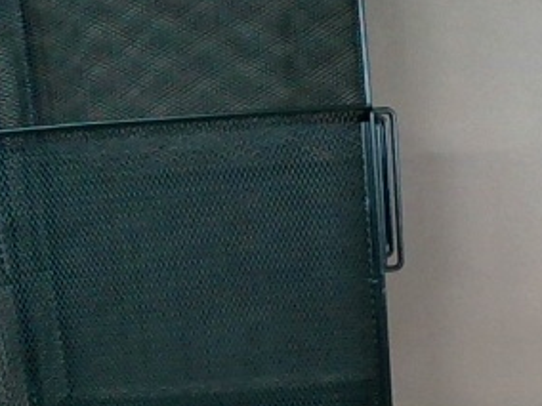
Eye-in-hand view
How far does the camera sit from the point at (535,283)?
53.4 centimeters.

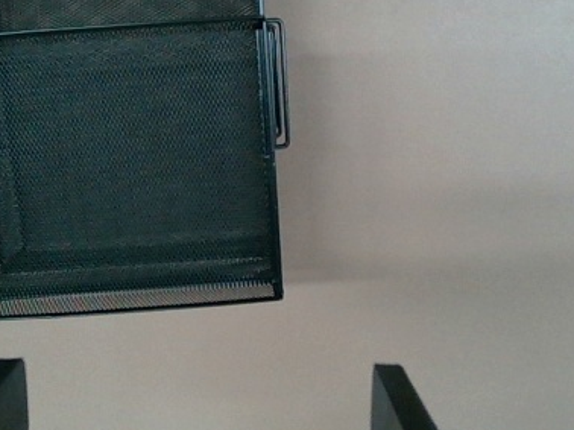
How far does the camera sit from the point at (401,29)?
53.1 centimeters.

